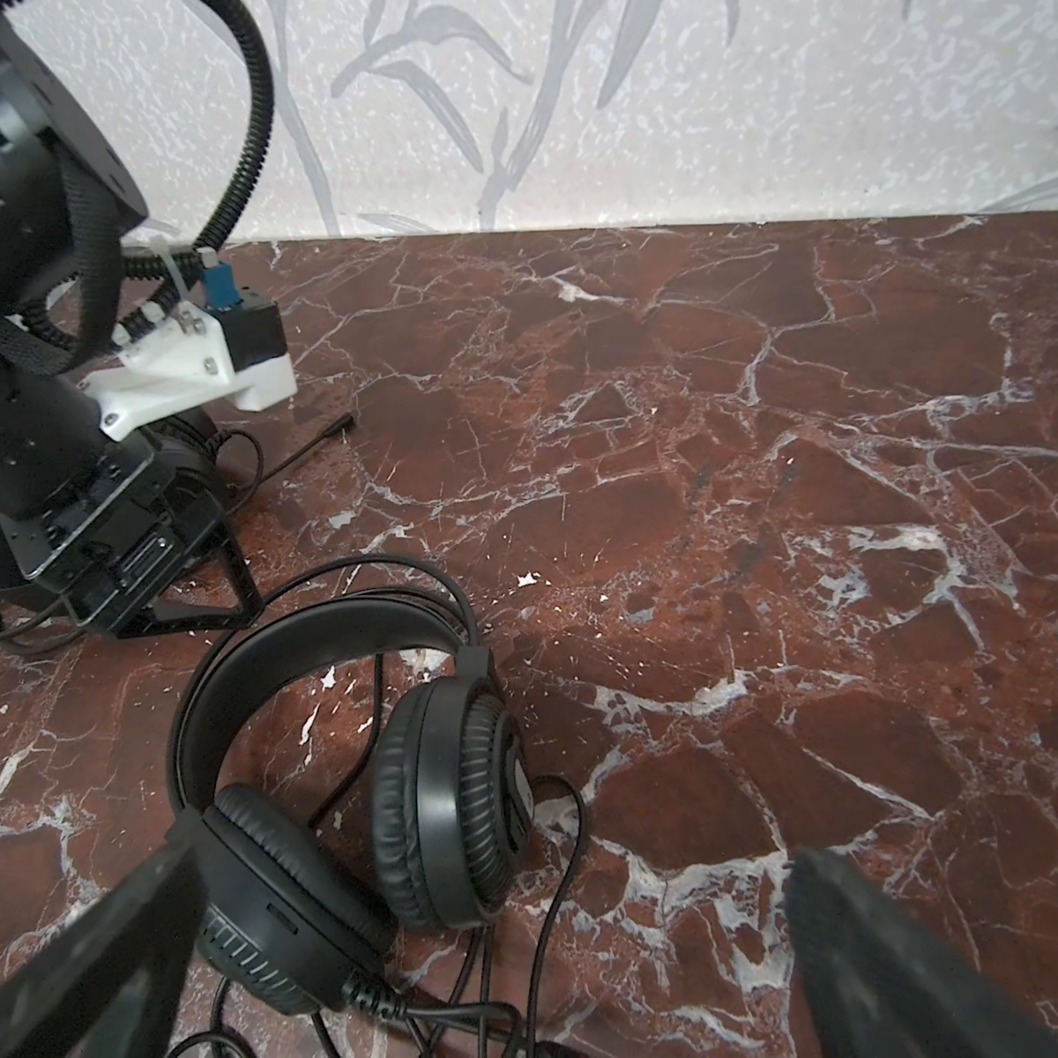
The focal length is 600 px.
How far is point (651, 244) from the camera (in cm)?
57.7
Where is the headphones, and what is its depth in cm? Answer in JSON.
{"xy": [298, 931], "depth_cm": 23.3}
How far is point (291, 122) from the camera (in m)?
0.66
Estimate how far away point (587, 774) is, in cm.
32.3
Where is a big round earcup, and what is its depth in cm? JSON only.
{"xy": [492, 751], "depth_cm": 25.2}
